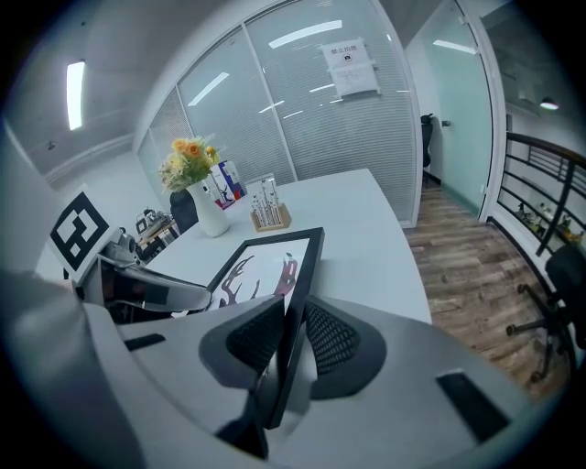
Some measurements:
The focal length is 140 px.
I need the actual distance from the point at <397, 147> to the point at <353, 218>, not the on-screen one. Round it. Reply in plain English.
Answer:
Somewhere around 1.09 meters.
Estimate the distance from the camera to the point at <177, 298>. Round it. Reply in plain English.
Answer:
Roughly 0.10 meters.
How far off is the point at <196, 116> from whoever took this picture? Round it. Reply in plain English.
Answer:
Looks like 1.12 meters.
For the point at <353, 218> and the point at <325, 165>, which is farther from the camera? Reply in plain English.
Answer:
Farther: the point at <325, 165>
